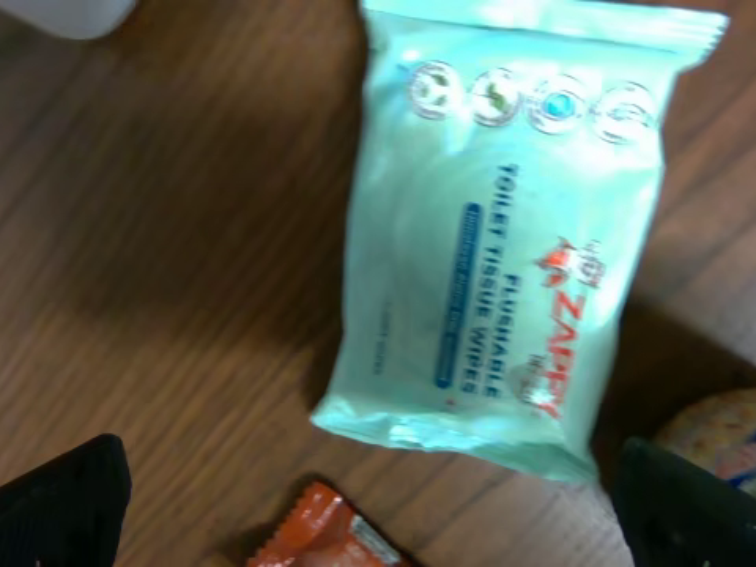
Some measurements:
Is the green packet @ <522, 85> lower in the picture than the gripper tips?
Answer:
No
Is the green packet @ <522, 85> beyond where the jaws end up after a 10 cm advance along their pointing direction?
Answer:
No
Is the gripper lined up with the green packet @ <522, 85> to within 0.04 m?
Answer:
No
